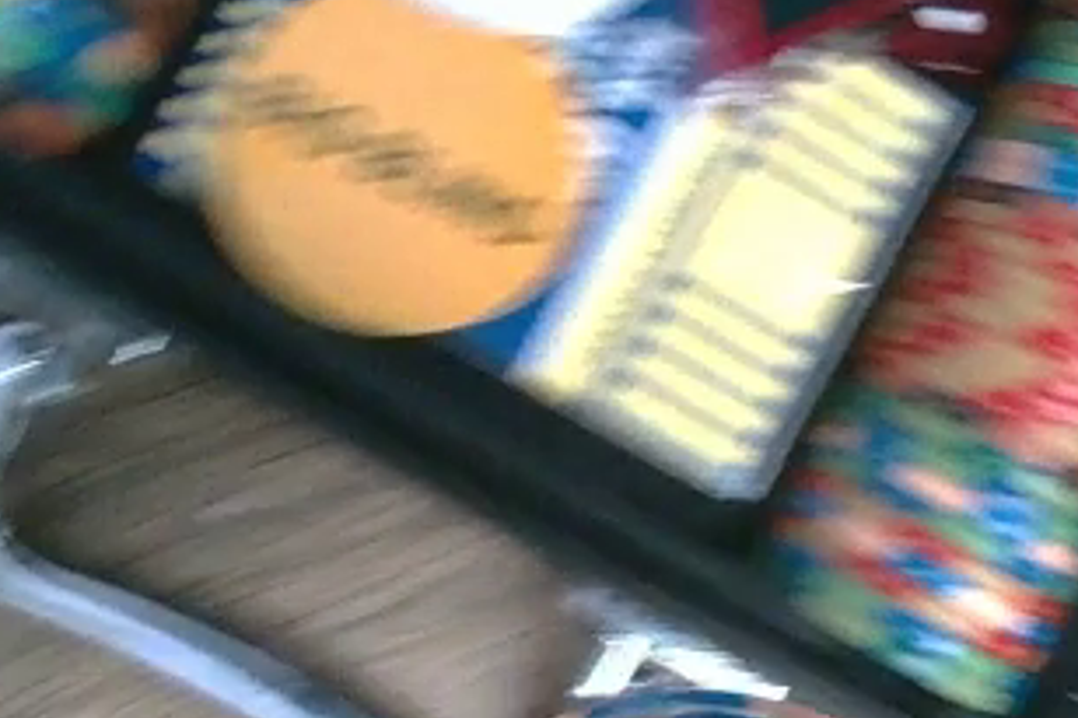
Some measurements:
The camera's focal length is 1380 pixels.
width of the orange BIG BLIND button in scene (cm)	5.0
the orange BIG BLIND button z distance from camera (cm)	17.8
